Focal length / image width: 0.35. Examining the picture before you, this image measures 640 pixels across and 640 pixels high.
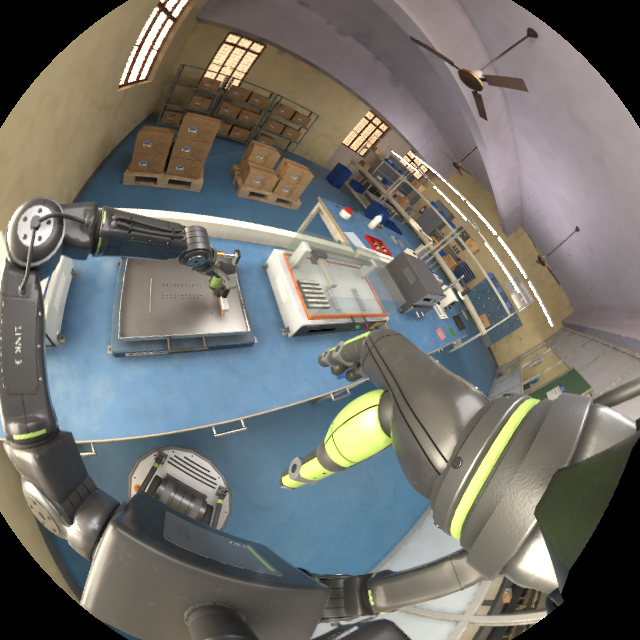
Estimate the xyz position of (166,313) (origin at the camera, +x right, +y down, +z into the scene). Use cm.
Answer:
(-42.4, -1.8, 52.1)

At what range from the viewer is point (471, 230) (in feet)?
22.326

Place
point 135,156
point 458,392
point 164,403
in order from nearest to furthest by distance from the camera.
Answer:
point 458,392 < point 164,403 < point 135,156

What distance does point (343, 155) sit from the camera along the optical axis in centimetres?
587.1

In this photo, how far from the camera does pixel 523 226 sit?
4.966m

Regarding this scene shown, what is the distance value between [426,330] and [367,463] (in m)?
1.197

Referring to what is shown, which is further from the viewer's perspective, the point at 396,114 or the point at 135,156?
the point at 396,114

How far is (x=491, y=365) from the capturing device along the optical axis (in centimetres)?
587.1

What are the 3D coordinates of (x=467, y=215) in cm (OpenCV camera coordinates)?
(578.2, -409.7, 682.5)

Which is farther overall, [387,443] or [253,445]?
[253,445]

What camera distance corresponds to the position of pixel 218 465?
1.024m

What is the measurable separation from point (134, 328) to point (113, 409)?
21.9cm

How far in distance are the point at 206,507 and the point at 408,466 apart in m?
1.056

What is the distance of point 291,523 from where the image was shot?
1.015 metres

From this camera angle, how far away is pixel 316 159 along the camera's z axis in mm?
5755

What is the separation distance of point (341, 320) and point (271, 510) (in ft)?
4.078

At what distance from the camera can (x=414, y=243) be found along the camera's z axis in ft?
23.059

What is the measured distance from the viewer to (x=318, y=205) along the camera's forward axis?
6.080ft

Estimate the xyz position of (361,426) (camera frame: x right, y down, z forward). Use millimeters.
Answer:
(18, 47, 90)

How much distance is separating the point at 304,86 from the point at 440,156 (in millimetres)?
5521

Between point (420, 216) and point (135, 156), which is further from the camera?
point (420, 216)

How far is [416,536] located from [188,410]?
2261mm

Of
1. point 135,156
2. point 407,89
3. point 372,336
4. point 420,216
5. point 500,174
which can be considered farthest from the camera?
point 420,216
